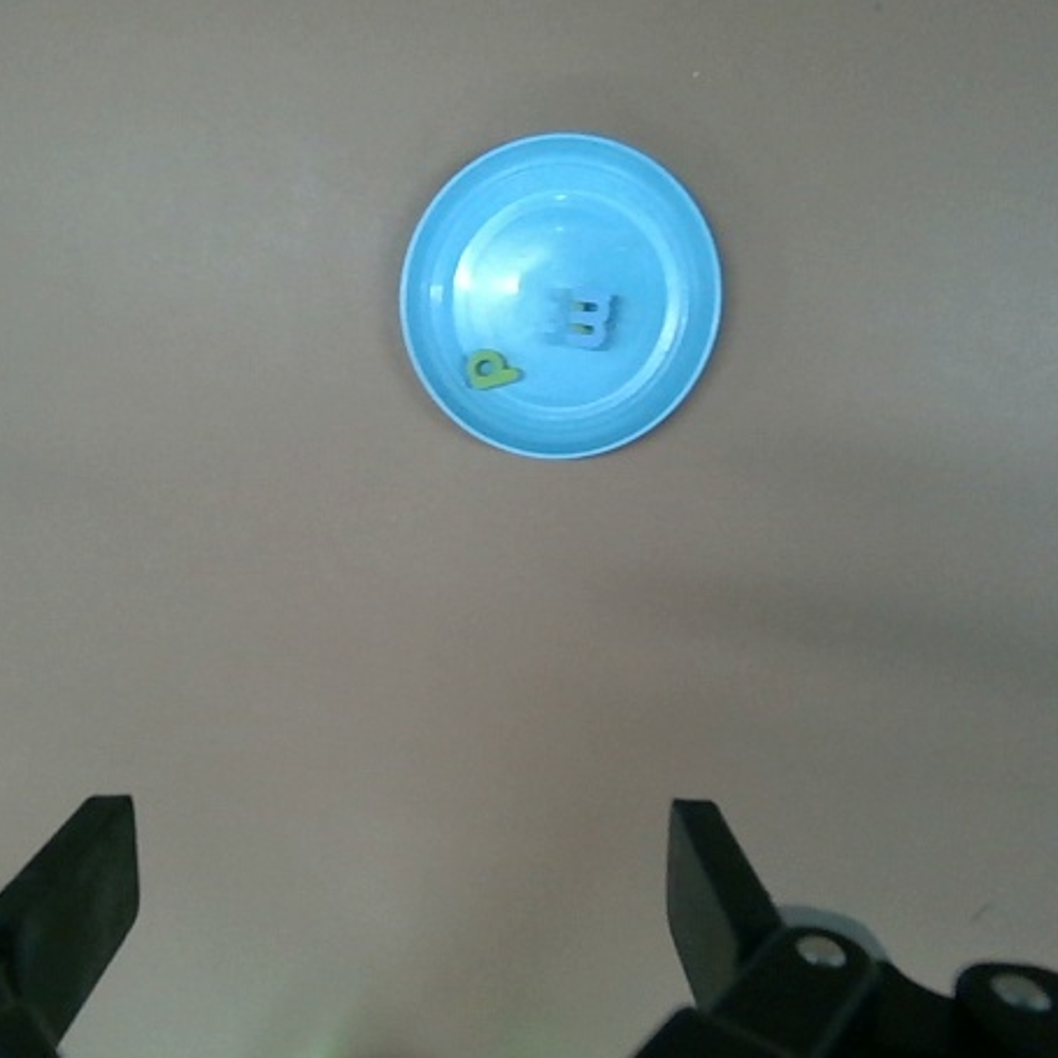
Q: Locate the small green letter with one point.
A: column 494, row 368
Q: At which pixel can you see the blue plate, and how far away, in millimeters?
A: column 647, row 208, 562 mm
